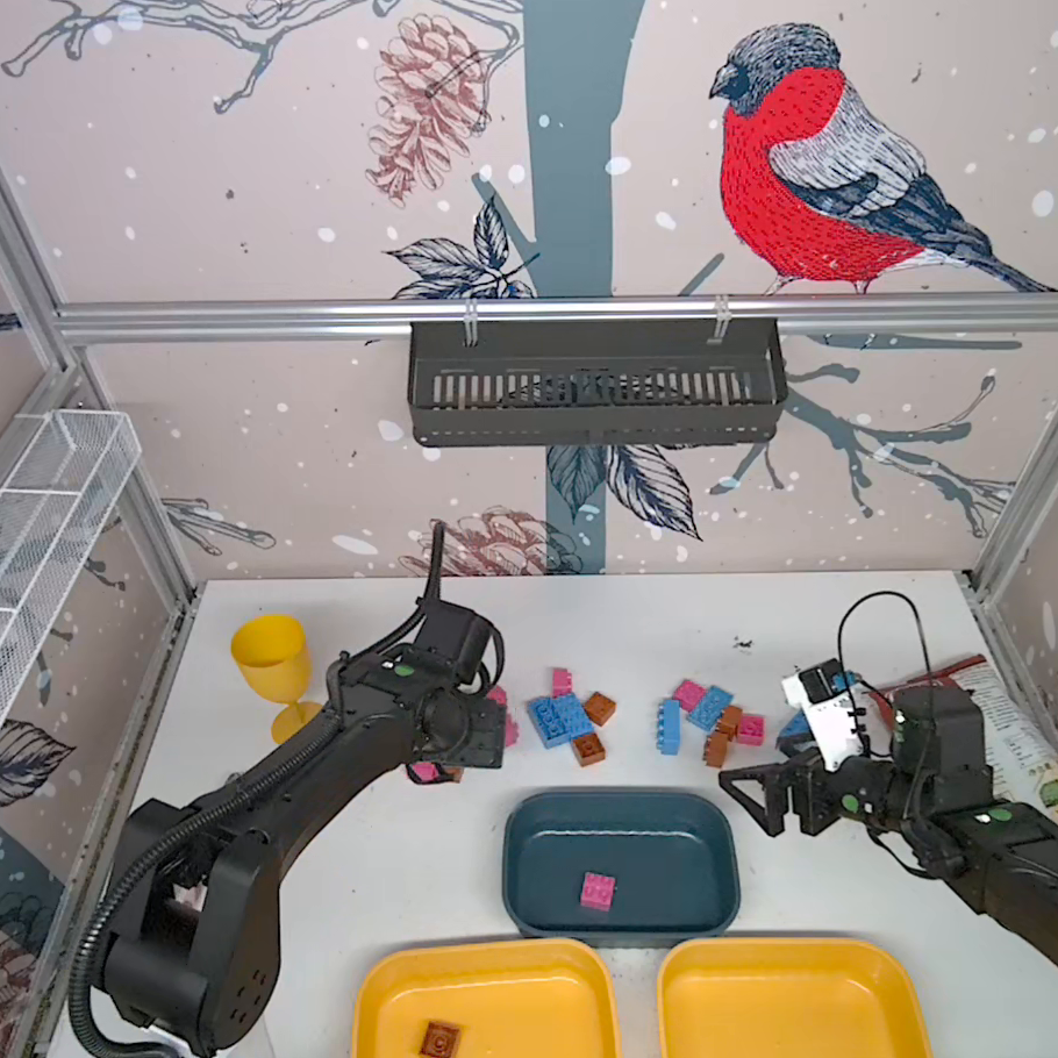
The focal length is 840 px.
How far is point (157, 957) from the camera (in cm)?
48.9
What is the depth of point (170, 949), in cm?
48.7
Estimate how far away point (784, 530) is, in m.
1.242
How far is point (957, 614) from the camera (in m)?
1.233
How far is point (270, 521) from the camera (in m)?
1.222
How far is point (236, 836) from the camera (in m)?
0.493
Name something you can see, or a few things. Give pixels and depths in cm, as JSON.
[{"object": "brown lego brick upside down", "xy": [438, 1042], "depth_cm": 81.2}, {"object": "large blue lego brick", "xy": [559, 719], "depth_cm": 107.2}, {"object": "blue lego brick right group", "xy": [714, 700], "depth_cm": 110.6}, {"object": "blue upright lego brick", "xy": [670, 724], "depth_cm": 106.2}]
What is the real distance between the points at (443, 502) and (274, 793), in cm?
74.2
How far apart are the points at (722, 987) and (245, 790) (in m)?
0.559
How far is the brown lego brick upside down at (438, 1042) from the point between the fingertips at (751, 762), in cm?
40.8
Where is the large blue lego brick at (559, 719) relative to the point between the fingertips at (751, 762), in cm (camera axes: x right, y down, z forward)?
-18.7, -2.6, 22.8
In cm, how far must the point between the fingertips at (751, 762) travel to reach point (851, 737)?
12.0
